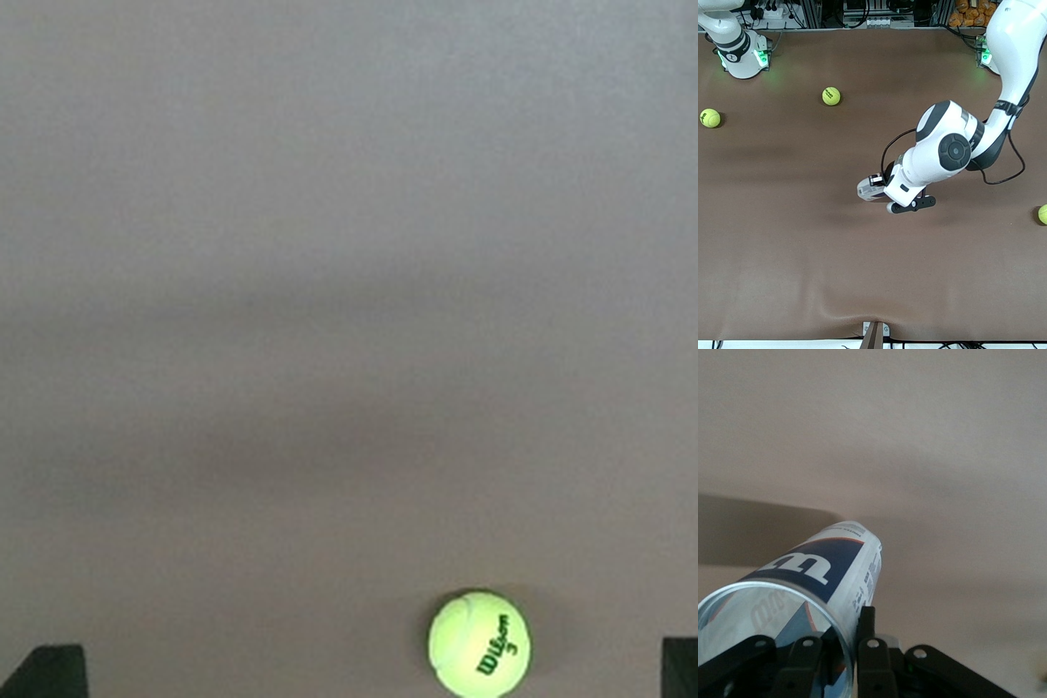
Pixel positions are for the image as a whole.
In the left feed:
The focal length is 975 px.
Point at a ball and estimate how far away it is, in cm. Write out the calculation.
Position in the image: (475, 646)
Edges: (427, 646), (531, 646)
Apparent span = 531 - 427 = 104 px
Physical span ≈ 6.8 cm
Depth = focal length * physical span / apparent span = 975 * 6.8 / 104 = 63.8 cm
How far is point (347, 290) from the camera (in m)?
0.646
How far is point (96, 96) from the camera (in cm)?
62.5
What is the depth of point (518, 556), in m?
0.677
